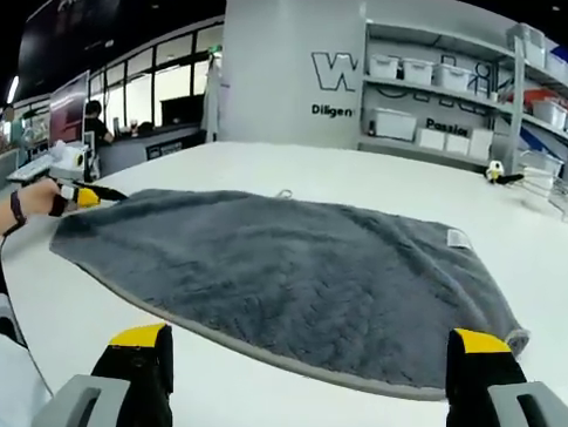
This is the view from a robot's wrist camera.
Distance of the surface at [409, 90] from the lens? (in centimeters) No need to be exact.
216
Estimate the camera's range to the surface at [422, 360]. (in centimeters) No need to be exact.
16
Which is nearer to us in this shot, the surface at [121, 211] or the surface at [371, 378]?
surface at [371, 378]
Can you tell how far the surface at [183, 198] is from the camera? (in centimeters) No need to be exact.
47
